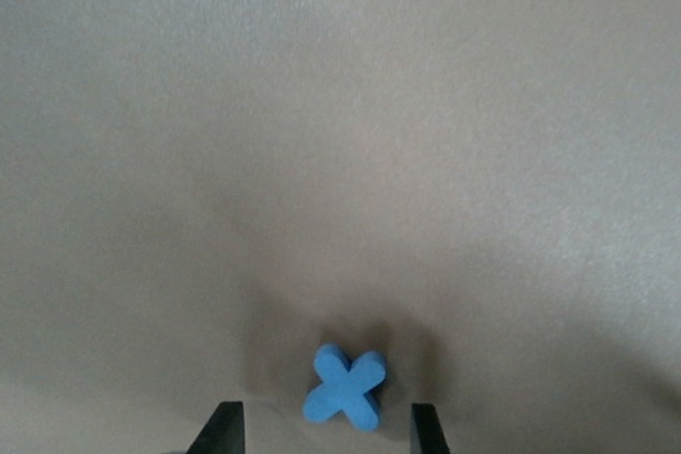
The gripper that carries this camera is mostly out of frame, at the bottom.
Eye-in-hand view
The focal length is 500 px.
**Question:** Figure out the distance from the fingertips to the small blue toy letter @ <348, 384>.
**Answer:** 0.030m

